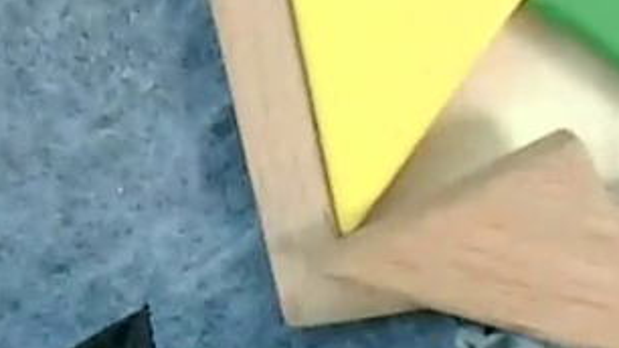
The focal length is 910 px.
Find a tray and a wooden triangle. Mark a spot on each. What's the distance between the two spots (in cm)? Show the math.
Tray: at (223, 23), depth: about 10.9 cm
Wooden triangle: at (531, 255), depth: about 10.4 cm
Difference across the image: about 4.4 cm
Depth difference = 10.9 - 10.4 = 0.5 cm
Total distance = sqrt(difference across the image^2 + depth difference^2) = sqrt(4.4^2 + 0.5^2) = 4.4 cm
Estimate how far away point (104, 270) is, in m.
0.130
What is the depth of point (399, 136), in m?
0.110
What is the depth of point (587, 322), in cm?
10.4
